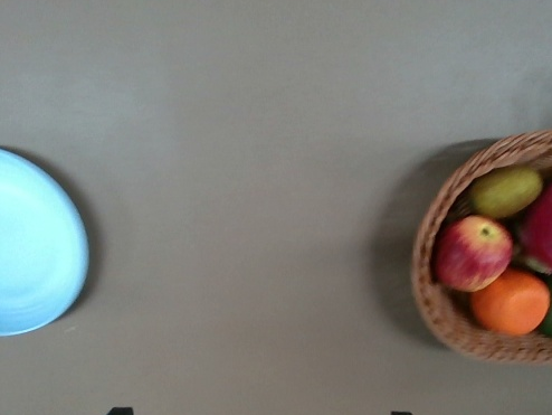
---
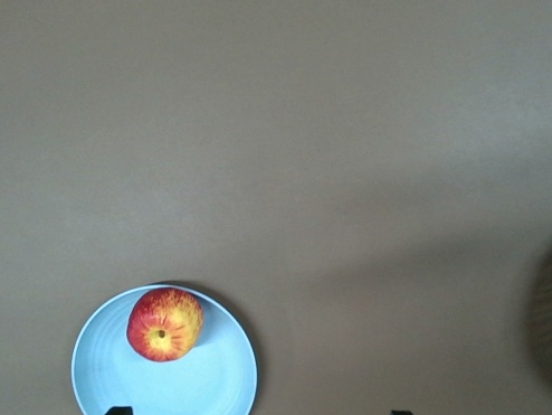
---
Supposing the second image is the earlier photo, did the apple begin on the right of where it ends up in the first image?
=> no
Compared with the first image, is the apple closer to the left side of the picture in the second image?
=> yes
